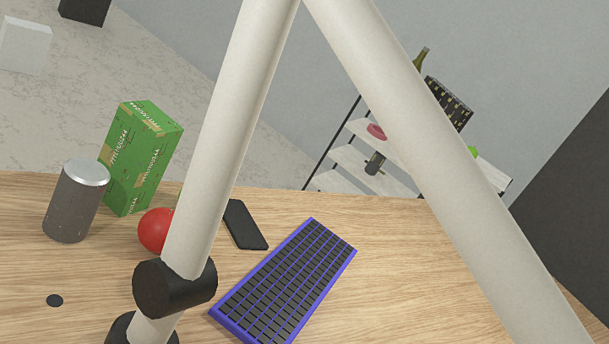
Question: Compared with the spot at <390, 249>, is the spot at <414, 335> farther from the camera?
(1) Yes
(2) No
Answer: 2

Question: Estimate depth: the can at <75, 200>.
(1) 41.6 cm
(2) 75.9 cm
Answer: 2

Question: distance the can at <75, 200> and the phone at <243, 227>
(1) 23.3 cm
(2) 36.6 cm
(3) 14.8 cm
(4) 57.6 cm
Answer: 2

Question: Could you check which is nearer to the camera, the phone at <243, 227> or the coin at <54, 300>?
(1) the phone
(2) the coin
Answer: 2

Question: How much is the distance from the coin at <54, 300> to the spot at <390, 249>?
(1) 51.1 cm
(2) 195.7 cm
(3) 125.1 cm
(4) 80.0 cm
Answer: 4

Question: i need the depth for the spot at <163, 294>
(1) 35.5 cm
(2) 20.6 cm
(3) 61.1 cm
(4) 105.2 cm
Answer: 3

